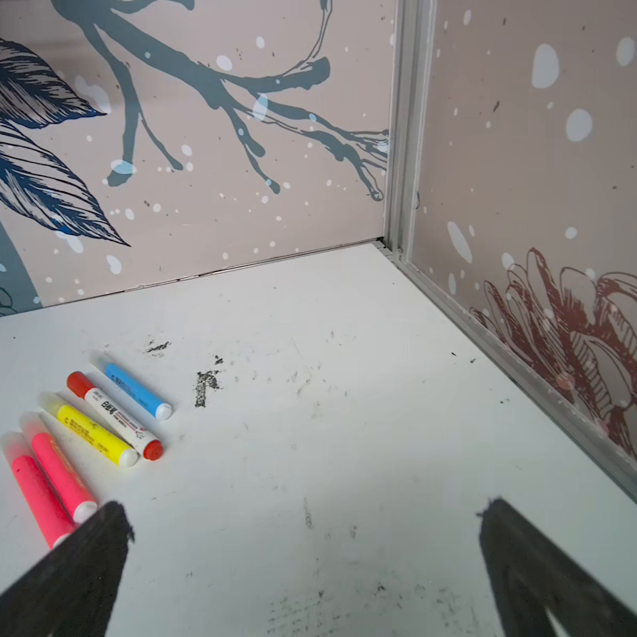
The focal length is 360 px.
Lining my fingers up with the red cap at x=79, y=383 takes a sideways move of 22.0 cm to the left.
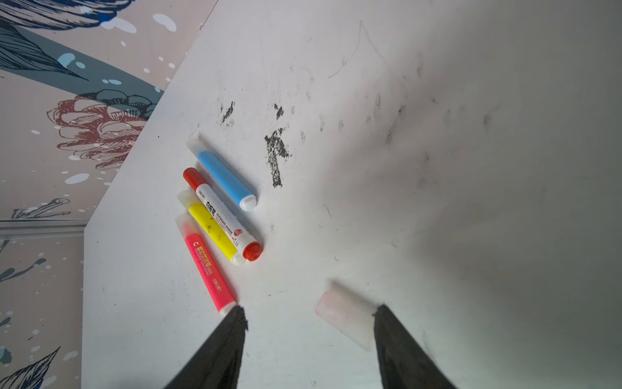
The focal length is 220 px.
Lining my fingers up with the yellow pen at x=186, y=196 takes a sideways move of 14.2 cm to the left.
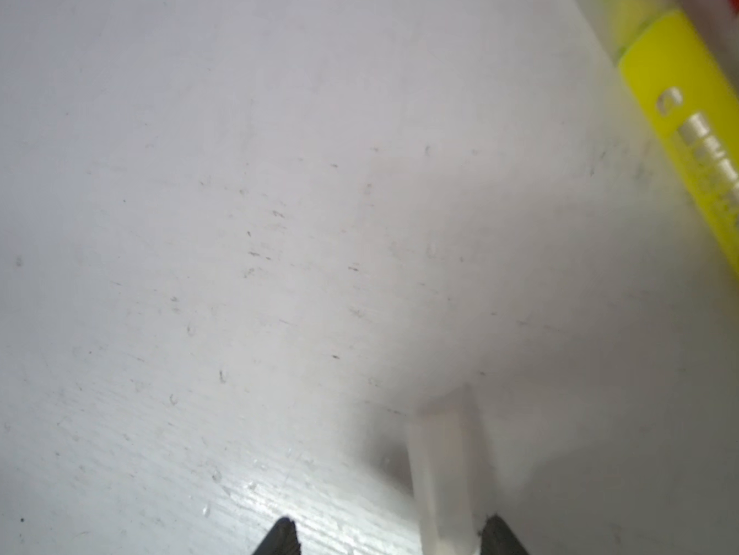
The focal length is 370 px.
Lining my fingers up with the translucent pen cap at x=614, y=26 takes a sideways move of 5.8 cm to the right.
